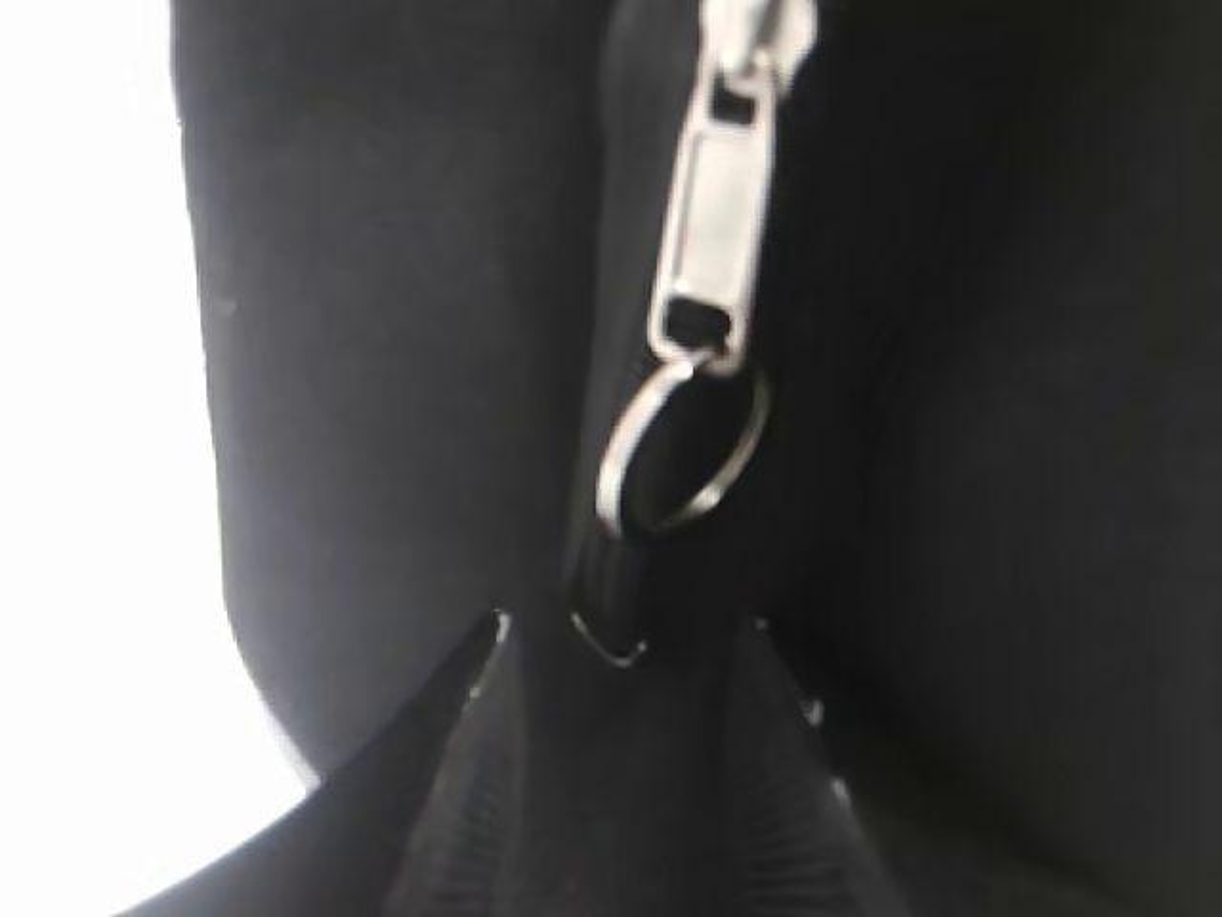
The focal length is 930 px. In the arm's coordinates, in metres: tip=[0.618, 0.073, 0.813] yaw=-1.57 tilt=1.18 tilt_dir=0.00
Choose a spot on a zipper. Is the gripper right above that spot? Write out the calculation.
Zipper: pixel (695, 285)
Going straight down, the gripper lands at: (633, 687)
Gap right in the image ≈ 0.004 m
Gap up in the image ≈ 0.012 m
Image right, in the arm's axes = (cos(yaw), sin(yaw)) = (cos(-1.57), sin(-1.57)) = (0.001, -1.000)
Image up, in the arm's axes = (-sin(yaw), cos(yaw)) = (1.000, 0.001)
Move = gap right · image right + gap up · image up = 0.004 · (0.001, -1.000) + 0.012 · (1.000, 0.001) = (0.012, -0.004) m
Target = tip + move = (0.618, 0.073) + (0.012, -0.004) = (0.630, 0.069) m
Distance to move = √(0.012² + (-0.004)²) = 0.013 m
Lined up (within 0.02 m)? 0.013 < 0.02, so yes
